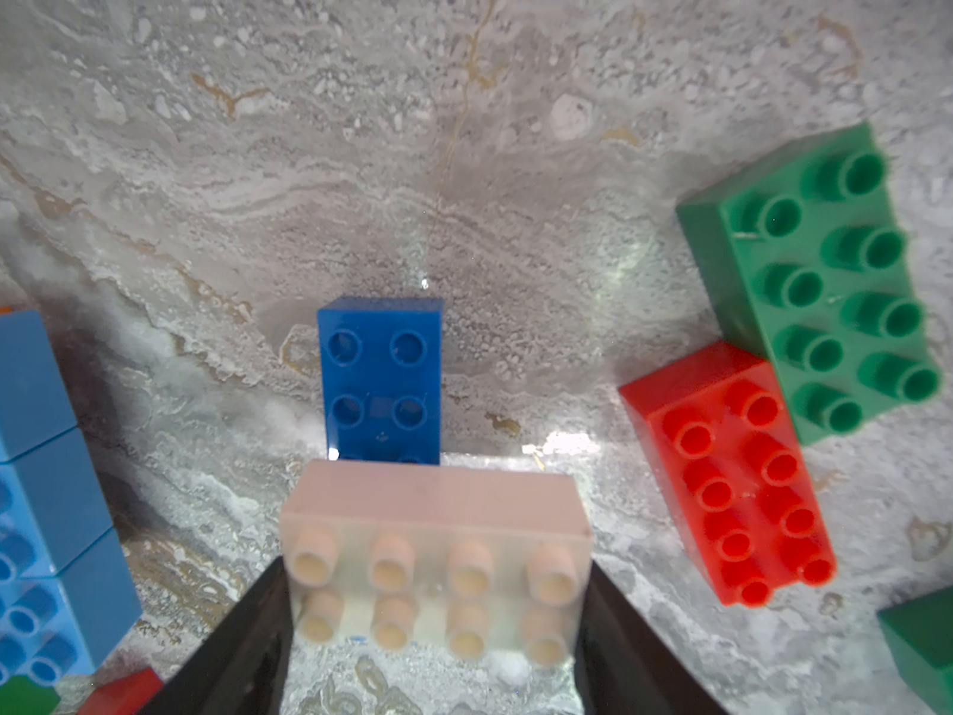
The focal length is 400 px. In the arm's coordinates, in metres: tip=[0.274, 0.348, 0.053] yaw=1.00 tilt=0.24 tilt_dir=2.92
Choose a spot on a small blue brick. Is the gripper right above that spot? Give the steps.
Small blue brick: pixel (381, 336)
Where the gripper would land: (430, 579)
Error right in the picture ≈ -0.014 m
Error up in the picture ≈ 0.051 m
Picture right, in the arm's axes = (cos(yaw), sin(yaw)) = (cos(1.00), sin(1.00)) = (0.540, 0.841)
Picture up, in the arm's axes = (-sin(yaw), cos(yaw)) = (-0.841, 0.540)
Move = error right × picture right + error up × picture up = -0.014 × (0.540, 0.841) + 0.051 × (-0.841, 0.540) = (-0.050, 0.016) m
New position = tip + move = (0.274, 0.348) + (-0.050, 0.016) = (0.224, 0.364) m
Distance to move = √((-0.050)² + 0.016²) = 0.052 m
Lined up (within 0.02 m)? 0.052 ≥ 0.02, so no
